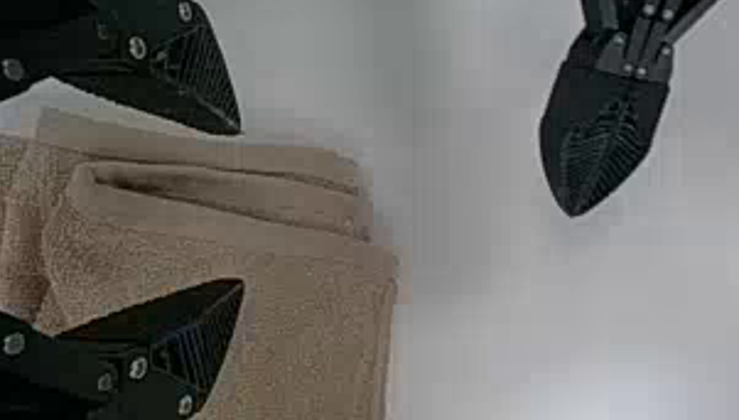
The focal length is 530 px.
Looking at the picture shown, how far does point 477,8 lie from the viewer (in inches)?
14.36

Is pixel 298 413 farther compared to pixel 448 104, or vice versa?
pixel 448 104

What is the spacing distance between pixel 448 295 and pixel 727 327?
0.274 metres

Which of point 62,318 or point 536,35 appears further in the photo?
point 536,35

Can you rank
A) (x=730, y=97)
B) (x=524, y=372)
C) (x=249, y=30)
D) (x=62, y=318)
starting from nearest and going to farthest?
(x=62, y=318), (x=249, y=30), (x=524, y=372), (x=730, y=97)

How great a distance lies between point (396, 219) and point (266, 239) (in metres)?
0.085

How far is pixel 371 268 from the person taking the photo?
31.9 centimetres

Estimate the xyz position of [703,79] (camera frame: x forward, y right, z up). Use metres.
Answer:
(0.428, 0.289, 0.113)

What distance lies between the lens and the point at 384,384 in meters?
0.322

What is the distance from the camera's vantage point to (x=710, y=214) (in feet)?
1.400

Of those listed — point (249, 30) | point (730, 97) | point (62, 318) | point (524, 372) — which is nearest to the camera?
point (62, 318)

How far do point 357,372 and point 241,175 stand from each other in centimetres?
13.1

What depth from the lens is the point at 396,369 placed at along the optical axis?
0.338m

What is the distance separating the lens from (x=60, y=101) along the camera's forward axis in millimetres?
283

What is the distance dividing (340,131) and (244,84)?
0.200 feet

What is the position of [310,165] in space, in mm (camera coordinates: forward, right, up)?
(309, -33, 25)

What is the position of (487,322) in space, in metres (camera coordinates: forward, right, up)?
(0.359, 0.081, -0.077)

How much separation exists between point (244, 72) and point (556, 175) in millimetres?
184

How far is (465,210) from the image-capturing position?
0.357 meters

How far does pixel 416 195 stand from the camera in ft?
1.139

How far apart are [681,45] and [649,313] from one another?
0.228 meters

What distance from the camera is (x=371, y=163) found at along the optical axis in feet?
1.111

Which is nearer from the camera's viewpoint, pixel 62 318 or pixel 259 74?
pixel 62 318
